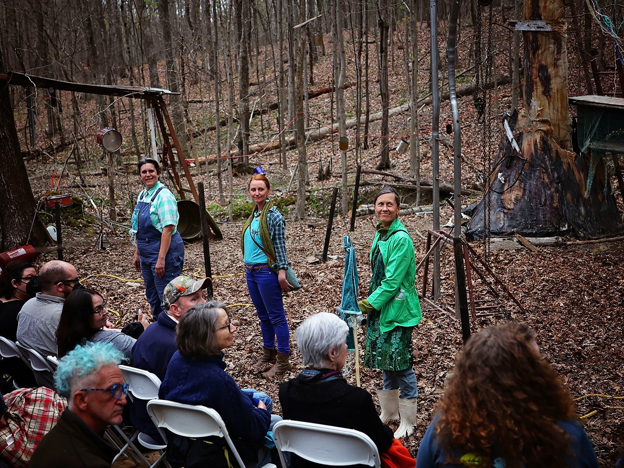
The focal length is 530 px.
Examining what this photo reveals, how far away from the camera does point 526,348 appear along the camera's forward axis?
6.31 ft

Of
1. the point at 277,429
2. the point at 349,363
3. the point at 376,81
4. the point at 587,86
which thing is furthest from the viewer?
the point at 376,81

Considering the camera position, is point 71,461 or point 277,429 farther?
point 277,429

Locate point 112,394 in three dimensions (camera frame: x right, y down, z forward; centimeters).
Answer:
(-92, 74, 243)

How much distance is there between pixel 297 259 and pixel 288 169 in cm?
784

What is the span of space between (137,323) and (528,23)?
7335mm

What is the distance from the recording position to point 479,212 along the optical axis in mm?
8860

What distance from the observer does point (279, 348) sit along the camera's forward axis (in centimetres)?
509

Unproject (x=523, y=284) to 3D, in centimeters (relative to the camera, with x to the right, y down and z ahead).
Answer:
(271, 65, 688)

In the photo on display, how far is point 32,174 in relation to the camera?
16.2 meters

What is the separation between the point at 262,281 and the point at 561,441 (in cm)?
339

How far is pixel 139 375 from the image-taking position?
10.6ft

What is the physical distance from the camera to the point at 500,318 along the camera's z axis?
6.01 meters

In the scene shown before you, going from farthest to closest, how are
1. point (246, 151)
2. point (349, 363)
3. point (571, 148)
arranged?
1. point (246, 151)
2. point (571, 148)
3. point (349, 363)

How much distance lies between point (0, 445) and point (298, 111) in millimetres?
8767

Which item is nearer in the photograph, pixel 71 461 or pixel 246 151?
pixel 71 461

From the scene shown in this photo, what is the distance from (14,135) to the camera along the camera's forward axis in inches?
356

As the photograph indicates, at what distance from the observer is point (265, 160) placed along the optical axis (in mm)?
17766

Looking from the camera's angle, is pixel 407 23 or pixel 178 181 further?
pixel 407 23

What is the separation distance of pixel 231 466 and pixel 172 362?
65 centimetres

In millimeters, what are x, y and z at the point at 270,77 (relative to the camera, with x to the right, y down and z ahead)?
(-2040, -7727, 26211)

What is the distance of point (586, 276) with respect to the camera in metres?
6.87

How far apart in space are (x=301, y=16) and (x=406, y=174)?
16.6ft
